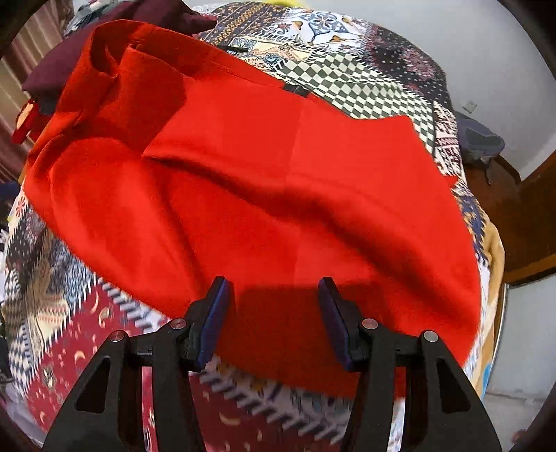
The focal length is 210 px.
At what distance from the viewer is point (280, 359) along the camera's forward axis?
106mm

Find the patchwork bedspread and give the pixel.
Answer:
[375,83]

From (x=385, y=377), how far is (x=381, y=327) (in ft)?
0.082

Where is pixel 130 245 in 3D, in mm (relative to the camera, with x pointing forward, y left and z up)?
(129, 101, -10)

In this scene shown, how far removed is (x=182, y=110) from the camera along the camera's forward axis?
0.564 feet

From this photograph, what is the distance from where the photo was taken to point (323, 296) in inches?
4.14

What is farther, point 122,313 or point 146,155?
point 146,155

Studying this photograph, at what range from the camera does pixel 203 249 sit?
13.3 cm

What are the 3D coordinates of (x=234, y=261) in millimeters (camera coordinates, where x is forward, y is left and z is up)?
(131, 23, -19)

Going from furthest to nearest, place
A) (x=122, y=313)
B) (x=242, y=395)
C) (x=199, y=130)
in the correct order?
(x=199, y=130)
(x=122, y=313)
(x=242, y=395)

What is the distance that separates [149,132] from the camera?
162 mm

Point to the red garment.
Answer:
[263, 194]

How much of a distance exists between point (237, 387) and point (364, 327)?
0.085 m

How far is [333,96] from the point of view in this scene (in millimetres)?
252

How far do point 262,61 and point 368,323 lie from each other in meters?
0.314

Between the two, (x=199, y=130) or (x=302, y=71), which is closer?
(x=199, y=130)

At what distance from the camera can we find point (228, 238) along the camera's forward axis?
13.7 cm

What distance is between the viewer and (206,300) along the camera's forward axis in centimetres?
9.0

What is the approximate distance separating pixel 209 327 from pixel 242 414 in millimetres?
73
